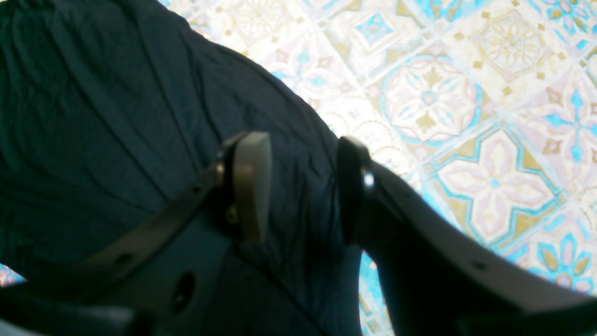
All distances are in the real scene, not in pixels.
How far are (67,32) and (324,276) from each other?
37.4cm

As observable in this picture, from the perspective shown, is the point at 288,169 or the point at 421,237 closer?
the point at 421,237

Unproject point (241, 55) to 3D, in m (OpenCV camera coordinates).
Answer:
(-0.057, -0.114, 0.258)

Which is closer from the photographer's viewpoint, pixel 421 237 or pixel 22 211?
pixel 421 237

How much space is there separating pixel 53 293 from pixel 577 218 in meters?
0.303

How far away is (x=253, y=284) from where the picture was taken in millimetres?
189

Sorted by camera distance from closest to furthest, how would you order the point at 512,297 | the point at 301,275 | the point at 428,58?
the point at 512,297 → the point at 301,275 → the point at 428,58

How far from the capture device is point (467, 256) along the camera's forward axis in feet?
0.183

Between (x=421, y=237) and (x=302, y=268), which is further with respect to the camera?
(x=302, y=268)

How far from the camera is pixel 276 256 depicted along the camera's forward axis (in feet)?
0.627

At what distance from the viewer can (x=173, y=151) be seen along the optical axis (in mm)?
244

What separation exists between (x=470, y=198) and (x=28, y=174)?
42.2 centimetres

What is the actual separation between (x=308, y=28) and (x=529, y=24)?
20.6 cm

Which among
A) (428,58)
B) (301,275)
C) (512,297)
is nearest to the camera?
(512,297)

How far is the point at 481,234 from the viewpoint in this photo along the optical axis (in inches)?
7.96

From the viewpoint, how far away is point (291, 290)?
186 mm

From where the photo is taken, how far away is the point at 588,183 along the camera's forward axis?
20.0cm

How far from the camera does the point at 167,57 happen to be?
0.263m

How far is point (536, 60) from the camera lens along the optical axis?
225 millimetres

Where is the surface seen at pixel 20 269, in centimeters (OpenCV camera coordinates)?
(-24.9, 9.1, 22.5)

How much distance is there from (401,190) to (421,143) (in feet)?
0.533

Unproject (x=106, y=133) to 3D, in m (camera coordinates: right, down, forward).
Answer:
(-0.191, -0.035, 0.253)

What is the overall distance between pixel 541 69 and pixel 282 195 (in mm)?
253
